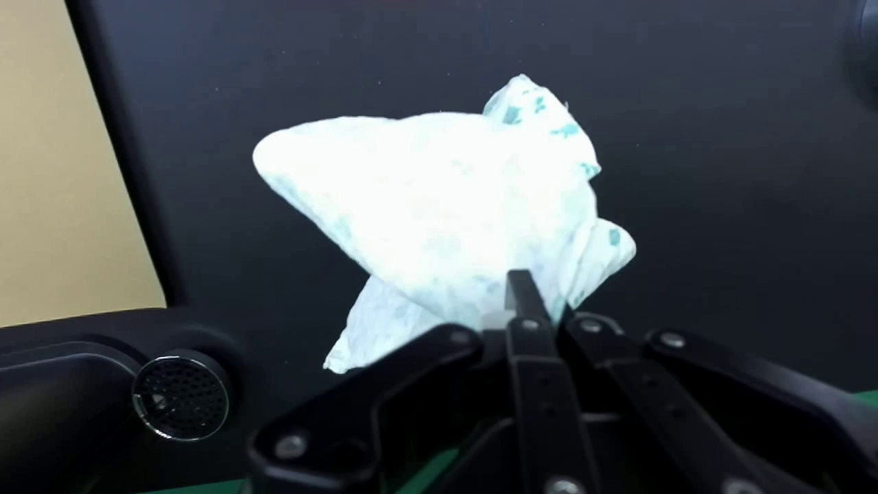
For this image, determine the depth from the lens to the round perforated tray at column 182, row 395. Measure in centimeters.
47.9 cm.
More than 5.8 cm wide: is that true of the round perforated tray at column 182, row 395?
Yep.
